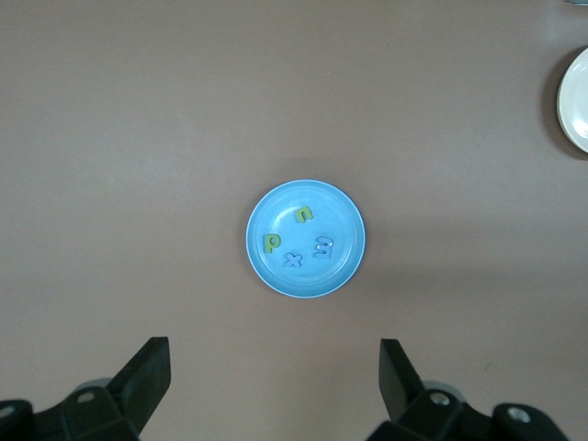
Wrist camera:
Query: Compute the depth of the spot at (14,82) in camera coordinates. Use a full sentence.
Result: The distance between the lens and the spot at (14,82) is 58.2 cm.
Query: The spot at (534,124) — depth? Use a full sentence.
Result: In this image, the depth of the spot at (534,124) is roughly 61.9 cm.
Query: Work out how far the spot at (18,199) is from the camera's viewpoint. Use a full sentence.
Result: The spot at (18,199) has a depth from the camera of 59.8 cm.
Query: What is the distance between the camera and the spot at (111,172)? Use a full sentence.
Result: The photo places the spot at (111,172) at a depth of 60.0 cm.
